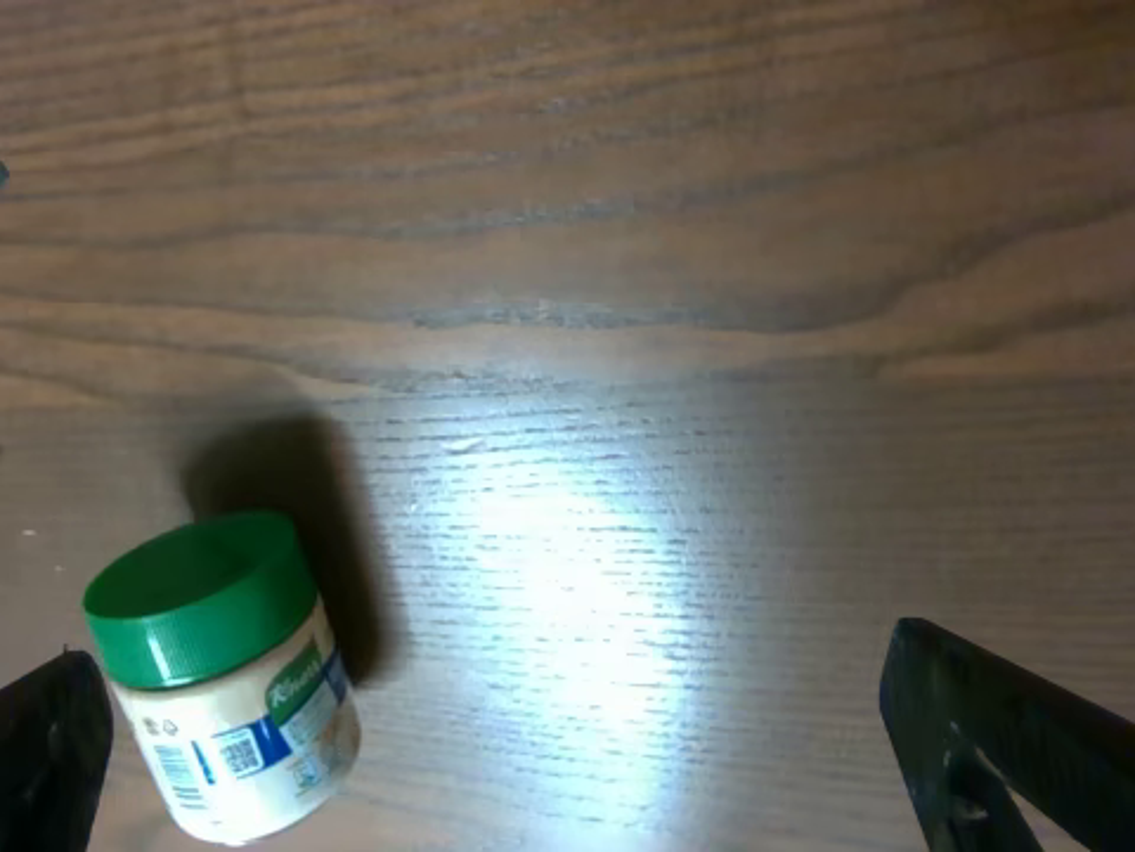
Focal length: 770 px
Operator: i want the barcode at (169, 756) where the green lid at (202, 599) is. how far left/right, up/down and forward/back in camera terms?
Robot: 1.4 centimetres to the right, 4.8 centimetres up, 1.2 centimetres back
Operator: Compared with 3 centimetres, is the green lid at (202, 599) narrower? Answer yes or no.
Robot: no
